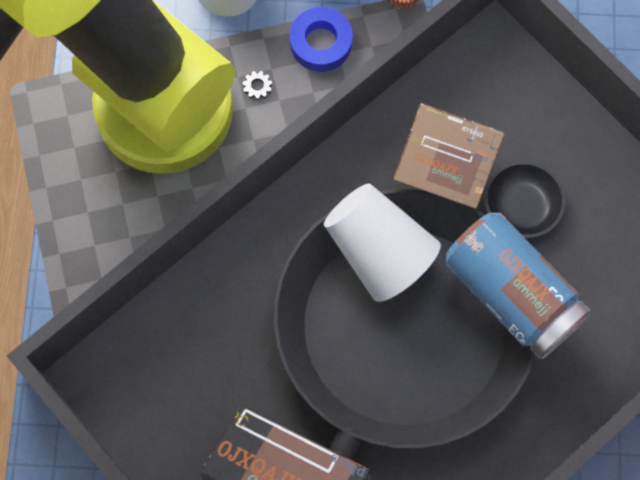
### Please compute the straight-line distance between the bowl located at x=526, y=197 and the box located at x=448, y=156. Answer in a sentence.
Taking depth into account, the bowl located at x=526, y=197 and the box located at x=448, y=156 are 0.1 metres apart.

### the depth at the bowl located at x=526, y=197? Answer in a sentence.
The camera sees the bowl located at x=526, y=197 at a depth of 1.3 metres.

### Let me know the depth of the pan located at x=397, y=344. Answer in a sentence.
By my estimate, the pan located at x=397, y=344 is 1.3 metres from the camera.

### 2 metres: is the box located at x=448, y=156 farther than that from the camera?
no

